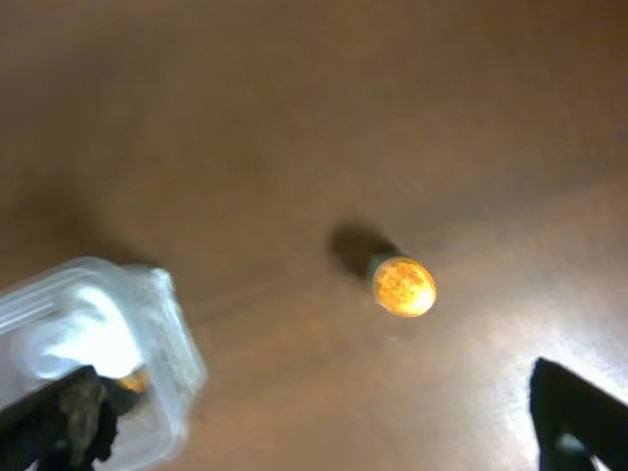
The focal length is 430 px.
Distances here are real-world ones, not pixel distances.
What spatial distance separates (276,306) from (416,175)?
157 mm

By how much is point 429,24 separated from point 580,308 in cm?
25.8

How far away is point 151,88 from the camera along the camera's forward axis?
35.2 cm

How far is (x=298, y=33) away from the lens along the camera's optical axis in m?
0.346

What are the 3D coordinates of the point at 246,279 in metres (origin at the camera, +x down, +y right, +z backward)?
(0.037, -0.056, -0.353)

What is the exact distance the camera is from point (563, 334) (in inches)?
13.63

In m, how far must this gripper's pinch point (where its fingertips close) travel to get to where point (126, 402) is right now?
0.244

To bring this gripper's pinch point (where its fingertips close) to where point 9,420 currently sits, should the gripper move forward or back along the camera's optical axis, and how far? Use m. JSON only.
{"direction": "back", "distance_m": 0.028}

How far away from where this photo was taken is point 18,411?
0.229ft

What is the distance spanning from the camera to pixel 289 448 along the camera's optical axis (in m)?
0.356

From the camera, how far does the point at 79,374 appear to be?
0.279 feet

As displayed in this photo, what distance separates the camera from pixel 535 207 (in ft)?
1.128

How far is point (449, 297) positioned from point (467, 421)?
104 millimetres

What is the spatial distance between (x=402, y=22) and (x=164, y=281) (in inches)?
11.16

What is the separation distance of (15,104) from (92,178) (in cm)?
9.6

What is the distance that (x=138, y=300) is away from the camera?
0.901ft

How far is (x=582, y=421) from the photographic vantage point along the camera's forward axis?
77mm

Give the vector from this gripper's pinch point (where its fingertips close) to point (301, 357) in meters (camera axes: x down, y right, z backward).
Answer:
(0.067, -0.007, -0.258)

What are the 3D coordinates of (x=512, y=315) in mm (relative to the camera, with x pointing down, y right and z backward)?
(65, 160, -347)

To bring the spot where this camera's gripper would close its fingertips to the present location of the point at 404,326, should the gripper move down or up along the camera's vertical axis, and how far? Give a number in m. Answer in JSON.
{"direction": "down", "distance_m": 0.040}

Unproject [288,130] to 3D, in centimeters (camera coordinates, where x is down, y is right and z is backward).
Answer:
(-8.6, -2.1, -34.8)
